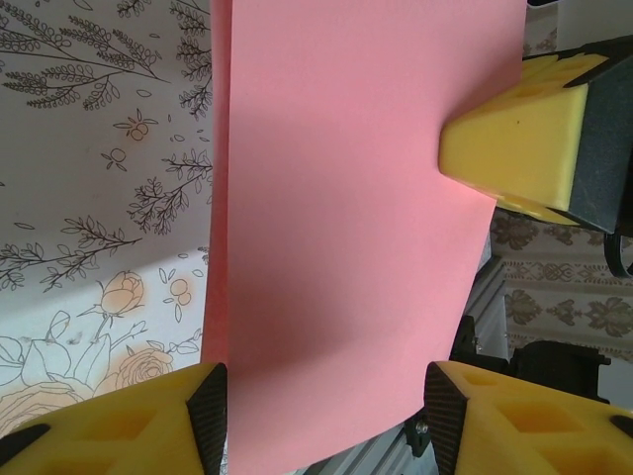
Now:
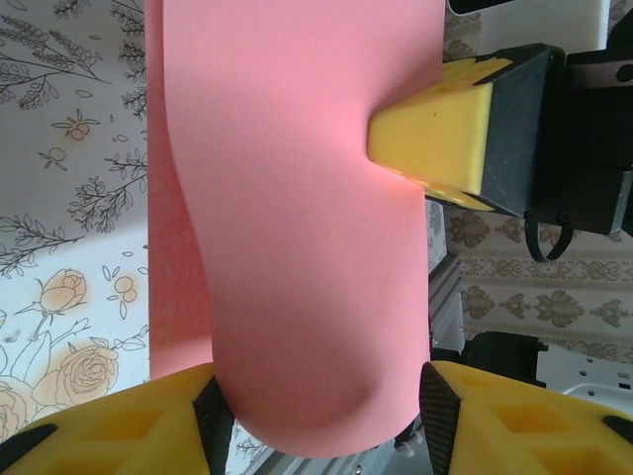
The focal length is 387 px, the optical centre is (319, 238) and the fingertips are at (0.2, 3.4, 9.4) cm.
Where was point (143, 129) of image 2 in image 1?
[200, 130]
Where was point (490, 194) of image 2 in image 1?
[578, 209]
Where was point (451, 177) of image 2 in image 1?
[535, 191]
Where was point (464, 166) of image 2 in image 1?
[551, 180]
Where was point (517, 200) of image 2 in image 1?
[609, 214]
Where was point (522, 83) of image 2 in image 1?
[622, 83]
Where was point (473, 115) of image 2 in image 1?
[564, 122]
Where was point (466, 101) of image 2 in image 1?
[556, 106]
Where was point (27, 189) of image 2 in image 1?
[89, 190]
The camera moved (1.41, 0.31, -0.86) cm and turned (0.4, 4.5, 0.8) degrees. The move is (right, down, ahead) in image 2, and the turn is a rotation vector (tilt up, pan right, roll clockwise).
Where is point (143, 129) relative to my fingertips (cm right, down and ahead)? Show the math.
Match in image 1: (200, 130)
Lens distortion: small
Without the rotation = (200, 130) rotated by (-0.4, -4.5, -0.8) degrees = (165, 132)
Disparity in x = 165 - 143 = 22 px
Pixels from centre = 165 - 319 = -154 px
Depth = (focal length · move right - pixels from centre · move ahead) / disparity = (387 · 1.41 - (-154) · (-0.86)) / 22 = (545.67 - 132.44) / 22 = 413.23 / 22 = 18.8 cm
Right of the camera = (x - centre x) · depth / focal length = (143 - 319) · 18.8 / 387 = -8.5 cm
Down from the camera = (y - centre y) · depth / focal length = (129 - 238) · 18.8 / 387 = -5.3 cm
Offset = (right, down, depth) - fingertips = (-8.5, -5.3, 18.8) - (0.2, 3.4, 9.4) = (-8.7, -8.7, 9.4) cm
If I closed now, would that point be between the fingertips? no
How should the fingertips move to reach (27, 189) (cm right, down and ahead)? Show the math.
Match in image 1: (89, 190)
Lens distortion: small, but there's too little parallax to triangulate reliably
Depth ≈ 15.2 cm
Right of the camera ≈ -11.7 cm
Down from the camera ≈ -1.9 cm
Offset = (right, down, depth) - fingertips = (-11.7, -1.9, 15.2) - (0.2, 3.4, 9.4) = (-11.9, -5.3, 5.8) cm
If I closed now, would that point be between the fingertips? no
